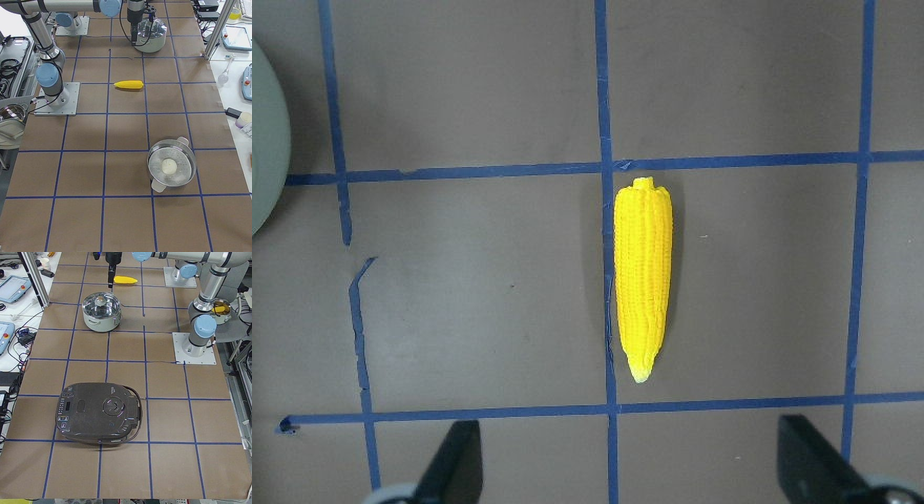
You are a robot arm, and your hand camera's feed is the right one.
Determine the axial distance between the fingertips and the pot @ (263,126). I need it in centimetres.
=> Approximately 26 centimetres
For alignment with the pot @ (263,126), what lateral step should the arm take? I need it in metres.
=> Left 0.29 metres
